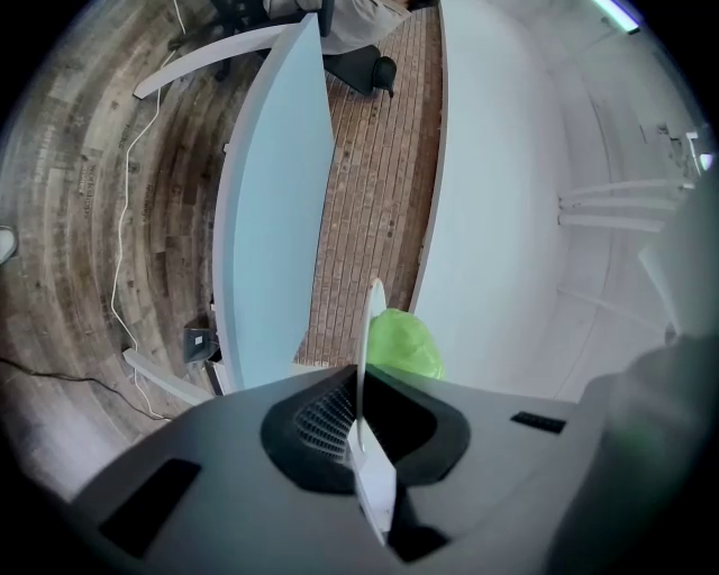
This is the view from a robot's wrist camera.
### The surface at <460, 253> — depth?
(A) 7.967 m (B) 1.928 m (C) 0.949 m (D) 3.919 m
(C)

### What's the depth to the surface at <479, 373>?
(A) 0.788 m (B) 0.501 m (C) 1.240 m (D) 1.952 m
(C)

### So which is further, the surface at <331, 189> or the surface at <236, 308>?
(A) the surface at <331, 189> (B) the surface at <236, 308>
(A)

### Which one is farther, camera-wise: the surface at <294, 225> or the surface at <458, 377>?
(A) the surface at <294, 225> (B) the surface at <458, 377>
(B)

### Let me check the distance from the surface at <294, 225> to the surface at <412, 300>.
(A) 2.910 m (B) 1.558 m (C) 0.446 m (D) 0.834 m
(D)

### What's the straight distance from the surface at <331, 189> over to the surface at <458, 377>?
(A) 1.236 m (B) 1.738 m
(B)

